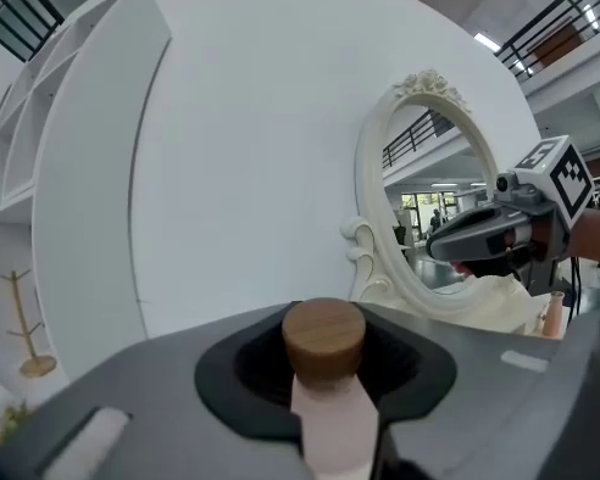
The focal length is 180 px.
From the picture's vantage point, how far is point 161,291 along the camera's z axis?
382mm

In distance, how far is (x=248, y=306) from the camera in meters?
0.39

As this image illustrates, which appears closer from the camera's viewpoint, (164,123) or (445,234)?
(445,234)

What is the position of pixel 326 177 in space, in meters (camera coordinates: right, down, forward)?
(0.057, -0.139, 0.386)

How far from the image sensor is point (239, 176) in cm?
38.0

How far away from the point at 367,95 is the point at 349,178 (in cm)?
23.8

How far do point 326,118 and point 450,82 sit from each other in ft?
1.40

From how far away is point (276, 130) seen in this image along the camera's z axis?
14.82 inches

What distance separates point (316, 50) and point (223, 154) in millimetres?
392

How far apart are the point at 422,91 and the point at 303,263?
1.831ft

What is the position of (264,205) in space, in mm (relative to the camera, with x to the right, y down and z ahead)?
(-77, -73, 385)

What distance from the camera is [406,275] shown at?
0.36 m

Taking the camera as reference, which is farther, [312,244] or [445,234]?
[312,244]

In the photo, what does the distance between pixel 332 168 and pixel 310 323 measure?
1.219ft

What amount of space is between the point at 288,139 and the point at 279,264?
11.02 inches

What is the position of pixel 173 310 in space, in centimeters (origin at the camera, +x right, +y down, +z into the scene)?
(-29.5, 16.7, 38.5)

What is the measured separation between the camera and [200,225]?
1.252 feet

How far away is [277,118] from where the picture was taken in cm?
37.4

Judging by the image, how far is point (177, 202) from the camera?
37.7 cm

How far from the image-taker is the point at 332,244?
39.6 cm

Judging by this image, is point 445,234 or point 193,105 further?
point 193,105
